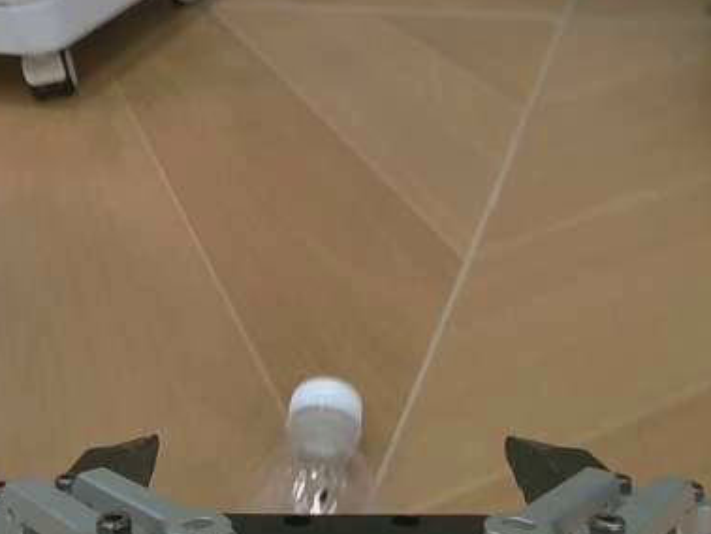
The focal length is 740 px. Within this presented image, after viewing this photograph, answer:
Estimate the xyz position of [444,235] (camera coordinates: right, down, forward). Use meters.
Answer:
(0.056, -0.019, 0.473)

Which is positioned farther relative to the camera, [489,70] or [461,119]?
[489,70]

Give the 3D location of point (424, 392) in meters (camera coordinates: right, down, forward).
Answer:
(0.034, 0.063, 0.371)

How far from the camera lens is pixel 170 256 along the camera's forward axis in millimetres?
471

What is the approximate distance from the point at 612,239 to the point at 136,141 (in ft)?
1.234

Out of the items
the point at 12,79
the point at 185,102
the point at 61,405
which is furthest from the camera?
the point at 12,79

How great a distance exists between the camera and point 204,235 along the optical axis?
0.488 meters

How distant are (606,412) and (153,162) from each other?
1.254 ft

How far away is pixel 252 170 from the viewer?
0.552m

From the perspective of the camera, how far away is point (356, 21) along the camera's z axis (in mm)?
778

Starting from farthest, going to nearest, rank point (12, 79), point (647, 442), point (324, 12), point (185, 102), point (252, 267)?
point (324, 12), point (12, 79), point (185, 102), point (252, 267), point (647, 442)

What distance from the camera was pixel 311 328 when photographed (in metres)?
0.412

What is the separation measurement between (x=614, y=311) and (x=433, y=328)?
0.320 feet

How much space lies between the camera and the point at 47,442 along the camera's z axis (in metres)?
0.355

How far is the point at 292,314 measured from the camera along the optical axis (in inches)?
16.59

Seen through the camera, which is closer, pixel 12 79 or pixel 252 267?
pixel 252 267

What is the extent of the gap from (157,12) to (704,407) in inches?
28.71

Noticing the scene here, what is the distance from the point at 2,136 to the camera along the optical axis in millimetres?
624

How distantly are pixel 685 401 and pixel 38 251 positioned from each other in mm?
400

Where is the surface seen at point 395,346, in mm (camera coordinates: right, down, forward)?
(21, 43, 396)

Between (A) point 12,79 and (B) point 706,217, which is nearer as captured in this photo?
(B) point 706,217

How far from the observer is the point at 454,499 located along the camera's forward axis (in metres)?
0.321

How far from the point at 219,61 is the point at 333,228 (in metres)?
0.317
